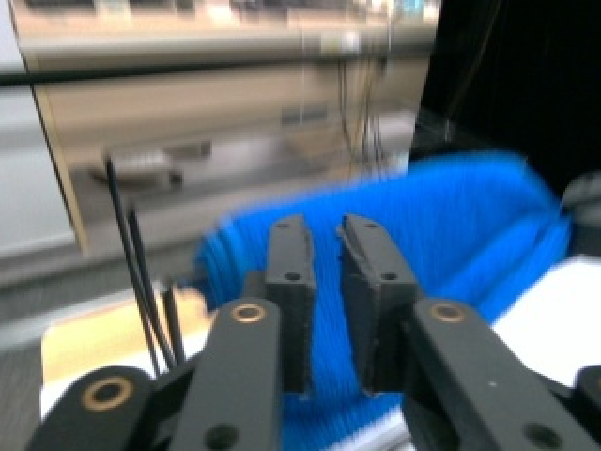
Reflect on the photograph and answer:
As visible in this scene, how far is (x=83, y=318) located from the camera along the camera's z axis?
45.7 centimetres

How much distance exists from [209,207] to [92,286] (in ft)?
1.915

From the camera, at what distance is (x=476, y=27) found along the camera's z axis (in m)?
1.363

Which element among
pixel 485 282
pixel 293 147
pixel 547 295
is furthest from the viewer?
pixel 293 147

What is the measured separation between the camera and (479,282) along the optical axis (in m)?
0.158

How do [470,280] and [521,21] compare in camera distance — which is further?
[521,21]

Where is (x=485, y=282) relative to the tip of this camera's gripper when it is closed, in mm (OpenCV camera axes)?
(66, 14, 44)

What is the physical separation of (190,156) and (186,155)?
2.6 cm

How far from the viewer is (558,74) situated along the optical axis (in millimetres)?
1379

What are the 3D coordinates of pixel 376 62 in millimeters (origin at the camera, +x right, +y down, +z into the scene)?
(297, -640, 1617)

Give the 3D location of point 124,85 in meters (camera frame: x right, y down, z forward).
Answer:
(-0.538, -0.428, 1.218)

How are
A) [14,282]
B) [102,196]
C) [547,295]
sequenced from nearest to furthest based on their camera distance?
[547,295] < [14,282] < [102,196]

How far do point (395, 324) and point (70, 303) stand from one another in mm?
1372

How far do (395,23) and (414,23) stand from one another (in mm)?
95

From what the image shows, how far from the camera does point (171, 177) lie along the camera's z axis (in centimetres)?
182.7

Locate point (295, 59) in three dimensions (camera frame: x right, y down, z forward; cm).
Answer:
(-1.4, -45.4, 111.1)

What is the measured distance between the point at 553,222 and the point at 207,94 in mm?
1353

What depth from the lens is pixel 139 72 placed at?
0.902 m

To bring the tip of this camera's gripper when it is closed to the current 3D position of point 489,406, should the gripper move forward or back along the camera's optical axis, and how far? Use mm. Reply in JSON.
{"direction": "back", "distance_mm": 67}

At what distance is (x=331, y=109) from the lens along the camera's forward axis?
1657 mm

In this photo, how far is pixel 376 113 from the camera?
69.42 inches

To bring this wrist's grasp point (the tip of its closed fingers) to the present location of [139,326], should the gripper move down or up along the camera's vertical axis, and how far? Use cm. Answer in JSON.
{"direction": "down", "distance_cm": 10.7}

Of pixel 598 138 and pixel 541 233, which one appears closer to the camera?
pixel 541 233

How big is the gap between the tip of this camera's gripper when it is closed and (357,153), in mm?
1782

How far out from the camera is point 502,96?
1.512 meters

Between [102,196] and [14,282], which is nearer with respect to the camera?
[14,282]

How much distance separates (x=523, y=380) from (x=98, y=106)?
137.7 centimetres
